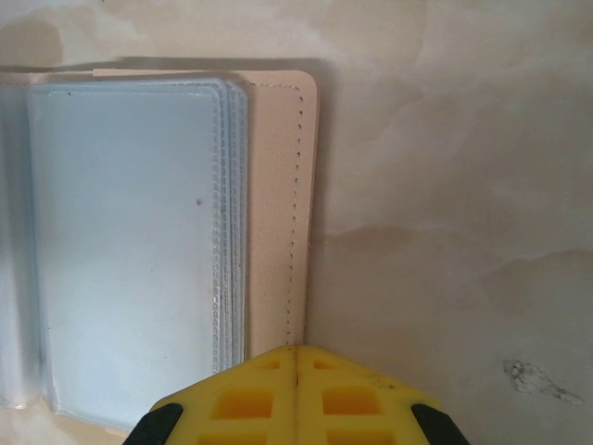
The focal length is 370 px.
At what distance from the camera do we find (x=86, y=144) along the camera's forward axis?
0.318ft

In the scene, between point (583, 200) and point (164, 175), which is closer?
point (583, 200)

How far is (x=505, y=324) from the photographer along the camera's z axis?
0.262 ft

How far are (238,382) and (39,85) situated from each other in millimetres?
95

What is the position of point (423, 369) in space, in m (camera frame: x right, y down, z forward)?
(0.030, 0.034, 0.086)

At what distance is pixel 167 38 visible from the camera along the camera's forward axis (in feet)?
0.302

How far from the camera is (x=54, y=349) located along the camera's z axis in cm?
11.3

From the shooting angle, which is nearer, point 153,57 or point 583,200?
point 583,200

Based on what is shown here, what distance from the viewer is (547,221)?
0.245ft

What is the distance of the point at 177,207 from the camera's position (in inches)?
3.66

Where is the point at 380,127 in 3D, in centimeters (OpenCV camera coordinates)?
(1.9, -2.2, 8.1)

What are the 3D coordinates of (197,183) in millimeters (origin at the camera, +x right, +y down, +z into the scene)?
(-25, -11, 91)

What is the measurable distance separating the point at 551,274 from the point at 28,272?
0.452 ft

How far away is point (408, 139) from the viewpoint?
80mm

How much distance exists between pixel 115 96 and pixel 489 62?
8.8 centimetres

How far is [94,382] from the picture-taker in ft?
0.366

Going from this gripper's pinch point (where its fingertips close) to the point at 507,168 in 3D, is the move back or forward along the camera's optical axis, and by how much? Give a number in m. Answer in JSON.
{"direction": "back", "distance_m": 0.018}

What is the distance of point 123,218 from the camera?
0.097 meters

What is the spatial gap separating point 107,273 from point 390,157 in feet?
0.269

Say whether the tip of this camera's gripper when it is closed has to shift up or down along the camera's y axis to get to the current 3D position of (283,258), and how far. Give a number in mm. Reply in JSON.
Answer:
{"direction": "up", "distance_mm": 28}

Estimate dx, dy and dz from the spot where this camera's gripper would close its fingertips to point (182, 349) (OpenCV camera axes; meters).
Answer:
(-0.032, -0.002, 0.007)

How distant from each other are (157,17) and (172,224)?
0.174ft

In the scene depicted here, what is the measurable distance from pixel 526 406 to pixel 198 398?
0.072 m

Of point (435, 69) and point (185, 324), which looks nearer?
point (435, 69)

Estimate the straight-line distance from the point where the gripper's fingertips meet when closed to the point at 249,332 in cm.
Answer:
1.5
